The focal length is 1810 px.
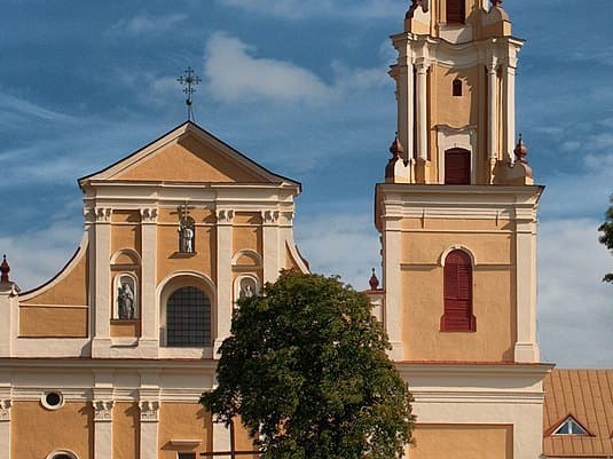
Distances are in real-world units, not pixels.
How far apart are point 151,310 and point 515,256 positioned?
41.6ft

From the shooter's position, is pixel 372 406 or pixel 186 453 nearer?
pixel 372 406

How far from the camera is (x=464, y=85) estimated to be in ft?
215

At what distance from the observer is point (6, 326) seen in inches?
2474

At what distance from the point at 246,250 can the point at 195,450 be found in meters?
7.14

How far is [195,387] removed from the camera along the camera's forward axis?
62.4m

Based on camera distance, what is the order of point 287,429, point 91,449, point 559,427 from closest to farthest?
point 287,429, point 91,449, point 559,427

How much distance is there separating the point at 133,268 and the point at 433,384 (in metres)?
11.2

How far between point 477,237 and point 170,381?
11.7 m

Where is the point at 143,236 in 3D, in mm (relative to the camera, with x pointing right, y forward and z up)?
(-5620, 63429, -235)

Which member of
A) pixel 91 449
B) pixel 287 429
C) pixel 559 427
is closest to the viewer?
pixel 287 429

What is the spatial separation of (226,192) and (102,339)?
659 cm

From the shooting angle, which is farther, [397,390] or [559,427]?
[559,427]

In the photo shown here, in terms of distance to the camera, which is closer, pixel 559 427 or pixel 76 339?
pixel 76 339

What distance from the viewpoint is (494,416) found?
61752 mm

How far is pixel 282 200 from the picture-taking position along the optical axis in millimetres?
63661

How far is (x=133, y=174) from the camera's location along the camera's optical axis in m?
64.0

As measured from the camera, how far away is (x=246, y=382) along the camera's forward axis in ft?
171

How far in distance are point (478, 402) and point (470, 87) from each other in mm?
11736

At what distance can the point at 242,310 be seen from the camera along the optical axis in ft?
175

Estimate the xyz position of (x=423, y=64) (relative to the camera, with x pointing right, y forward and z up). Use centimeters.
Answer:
(421, 6517, 596)

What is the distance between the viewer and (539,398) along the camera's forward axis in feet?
202

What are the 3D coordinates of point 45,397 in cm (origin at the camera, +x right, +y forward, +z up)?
(-884, 6248, -572)
